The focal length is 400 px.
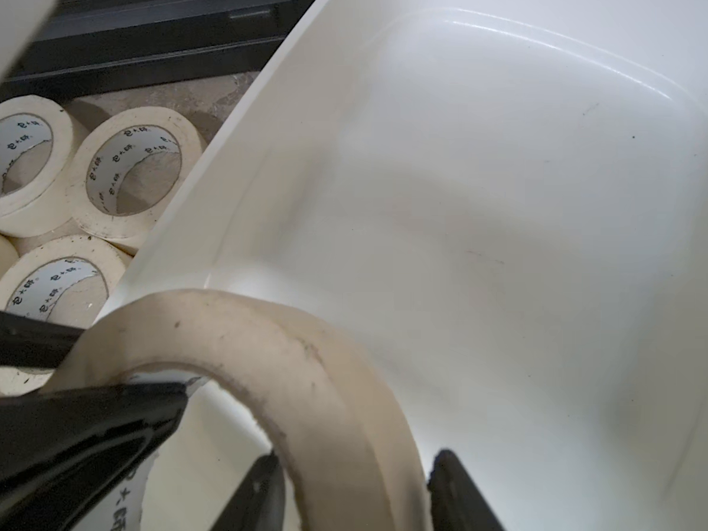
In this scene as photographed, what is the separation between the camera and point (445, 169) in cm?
33.3

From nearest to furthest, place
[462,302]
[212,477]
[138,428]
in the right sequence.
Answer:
[138,428], [212,477], [462,302]

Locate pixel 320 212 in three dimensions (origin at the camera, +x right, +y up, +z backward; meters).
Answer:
(-0.028, 0.041, -0.330)

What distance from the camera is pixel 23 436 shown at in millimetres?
78

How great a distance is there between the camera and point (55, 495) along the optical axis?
0.333ft

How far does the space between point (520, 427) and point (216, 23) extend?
373 millimetres

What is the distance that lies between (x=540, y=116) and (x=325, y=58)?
7.41 inches

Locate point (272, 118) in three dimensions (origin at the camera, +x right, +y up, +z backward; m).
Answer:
(-0.059, 0.100, -0.285)

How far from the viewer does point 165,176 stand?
358 mm

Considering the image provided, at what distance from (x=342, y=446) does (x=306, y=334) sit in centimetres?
2.4

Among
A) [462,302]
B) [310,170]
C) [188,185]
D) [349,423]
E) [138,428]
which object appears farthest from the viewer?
[310,170]

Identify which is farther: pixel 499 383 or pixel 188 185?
pixel 499 383

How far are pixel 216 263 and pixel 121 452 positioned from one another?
190mm

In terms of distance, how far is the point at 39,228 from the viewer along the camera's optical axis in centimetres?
34.0

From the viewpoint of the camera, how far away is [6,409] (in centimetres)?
7.9

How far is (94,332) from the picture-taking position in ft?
0.36

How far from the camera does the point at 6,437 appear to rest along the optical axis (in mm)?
75

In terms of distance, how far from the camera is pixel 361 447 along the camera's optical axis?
80 mm

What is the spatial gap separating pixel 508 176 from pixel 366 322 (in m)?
0.16

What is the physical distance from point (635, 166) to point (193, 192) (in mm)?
336

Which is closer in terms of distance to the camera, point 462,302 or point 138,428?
point 138,428

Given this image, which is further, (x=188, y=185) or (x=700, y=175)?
(x=700, y=175)

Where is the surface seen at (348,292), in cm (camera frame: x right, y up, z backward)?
(-0.4, -1.9, -30.8)
